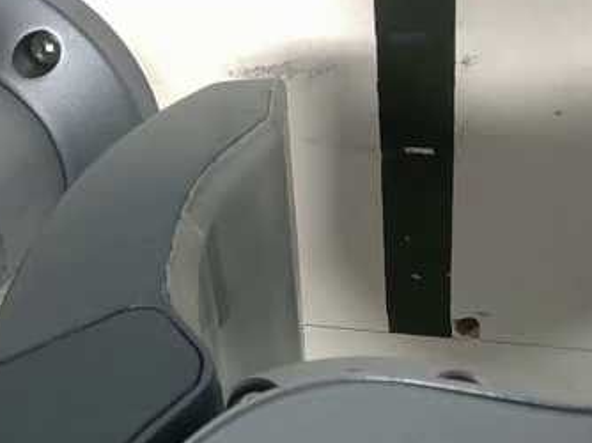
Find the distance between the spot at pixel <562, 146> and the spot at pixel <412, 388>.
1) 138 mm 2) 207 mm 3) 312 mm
1
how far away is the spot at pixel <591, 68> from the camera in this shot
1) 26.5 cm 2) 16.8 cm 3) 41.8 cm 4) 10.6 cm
2
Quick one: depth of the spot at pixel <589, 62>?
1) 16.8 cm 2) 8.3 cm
1
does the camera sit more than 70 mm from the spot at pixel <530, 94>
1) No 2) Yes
2
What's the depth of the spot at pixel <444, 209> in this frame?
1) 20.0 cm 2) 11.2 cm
1
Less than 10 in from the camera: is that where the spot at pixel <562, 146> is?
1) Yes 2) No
1
